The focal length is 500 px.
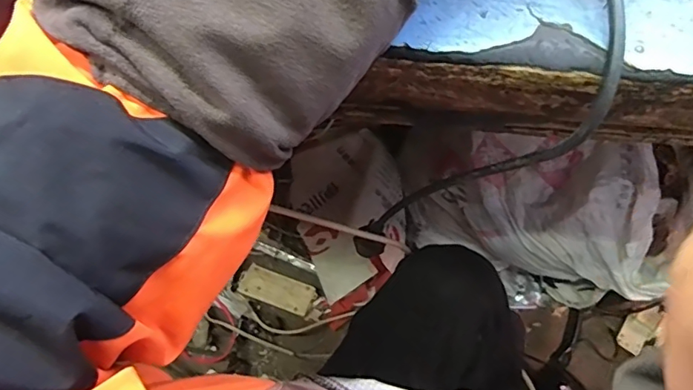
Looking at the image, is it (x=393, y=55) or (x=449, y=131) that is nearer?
(x=393, y=55)

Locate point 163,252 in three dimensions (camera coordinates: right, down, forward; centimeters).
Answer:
(-7.1, 2.2, 19.6)

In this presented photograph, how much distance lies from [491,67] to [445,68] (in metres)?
0.023

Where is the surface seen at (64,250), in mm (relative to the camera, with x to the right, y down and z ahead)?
(-98, 20, 175)

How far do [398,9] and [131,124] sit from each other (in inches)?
4.36

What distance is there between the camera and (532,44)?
0.246 m

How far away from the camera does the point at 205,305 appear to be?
23.5cm

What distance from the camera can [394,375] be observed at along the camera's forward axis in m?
0.571

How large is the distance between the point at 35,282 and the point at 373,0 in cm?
15.2

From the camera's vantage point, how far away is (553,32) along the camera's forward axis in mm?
249

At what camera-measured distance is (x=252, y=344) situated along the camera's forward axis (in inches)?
38.47

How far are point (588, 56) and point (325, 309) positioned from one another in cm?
82.7

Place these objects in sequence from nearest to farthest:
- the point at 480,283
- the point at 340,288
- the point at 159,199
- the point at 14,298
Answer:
the point at 14,298 → the point at 159,199 → the point at 480,283 → the point at 340,288

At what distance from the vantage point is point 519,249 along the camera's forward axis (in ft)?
2.582

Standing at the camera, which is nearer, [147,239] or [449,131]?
[147,239]

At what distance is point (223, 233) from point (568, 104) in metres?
0.213

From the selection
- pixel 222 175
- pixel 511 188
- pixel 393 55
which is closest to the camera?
pixel 222 175

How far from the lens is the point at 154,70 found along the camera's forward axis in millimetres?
175

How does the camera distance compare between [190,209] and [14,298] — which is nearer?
[14,298]

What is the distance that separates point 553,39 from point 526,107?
0.062 m

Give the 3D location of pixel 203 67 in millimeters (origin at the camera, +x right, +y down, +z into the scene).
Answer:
(-50, -45, 176)

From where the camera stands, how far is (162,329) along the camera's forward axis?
0.233 meters

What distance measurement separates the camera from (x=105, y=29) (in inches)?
6.81
